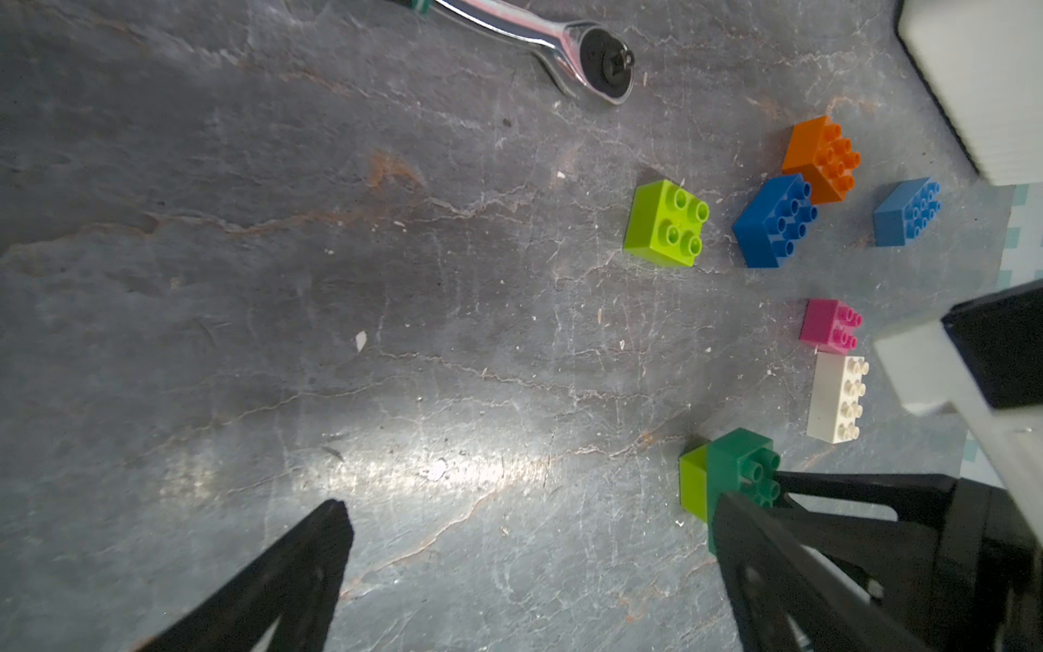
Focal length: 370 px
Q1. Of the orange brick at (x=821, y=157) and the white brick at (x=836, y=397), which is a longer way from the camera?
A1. the white brick

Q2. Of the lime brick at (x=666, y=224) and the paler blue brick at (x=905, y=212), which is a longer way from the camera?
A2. the paler blue brick

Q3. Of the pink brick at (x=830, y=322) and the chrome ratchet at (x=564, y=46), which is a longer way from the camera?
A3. the pink brick

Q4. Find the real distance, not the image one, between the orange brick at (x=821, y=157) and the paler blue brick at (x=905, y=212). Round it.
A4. around 15 centimetres

